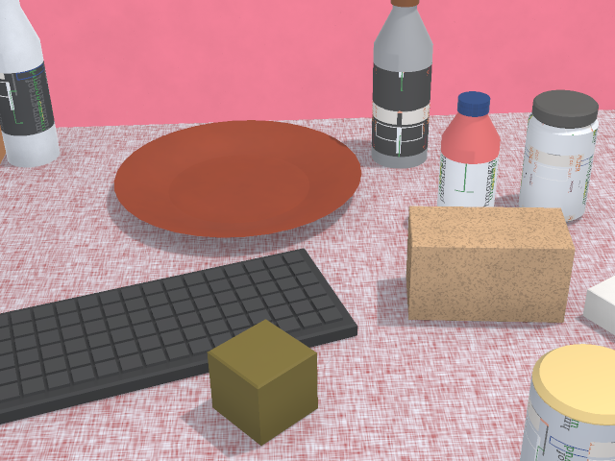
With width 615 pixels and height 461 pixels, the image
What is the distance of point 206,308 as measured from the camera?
0.800 meters

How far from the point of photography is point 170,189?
3.297ft

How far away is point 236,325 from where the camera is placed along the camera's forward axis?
77.7 cm

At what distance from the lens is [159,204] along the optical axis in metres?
0.970

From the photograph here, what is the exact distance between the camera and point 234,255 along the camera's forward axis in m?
0.898

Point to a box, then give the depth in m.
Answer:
[488, 264], 0.771 m

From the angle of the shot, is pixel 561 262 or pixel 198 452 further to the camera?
pixel 561 262

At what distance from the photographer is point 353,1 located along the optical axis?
1168 mm

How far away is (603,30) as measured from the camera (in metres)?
1.200

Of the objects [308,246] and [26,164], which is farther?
[26,164]

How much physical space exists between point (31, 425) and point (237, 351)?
170mm

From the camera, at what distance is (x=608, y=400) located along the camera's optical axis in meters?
0.555

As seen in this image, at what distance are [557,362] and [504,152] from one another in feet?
1.719

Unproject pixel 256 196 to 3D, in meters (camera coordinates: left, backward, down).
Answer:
(0.055, -0.989, -0.036)

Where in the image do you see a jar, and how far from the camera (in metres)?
(559, 152), 0.889 metres

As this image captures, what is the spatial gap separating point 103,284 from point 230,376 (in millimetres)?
237

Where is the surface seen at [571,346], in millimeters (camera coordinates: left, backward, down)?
(-170, -599, 75)

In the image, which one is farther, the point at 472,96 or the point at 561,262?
the point at 472,96

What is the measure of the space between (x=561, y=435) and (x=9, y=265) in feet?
1.832
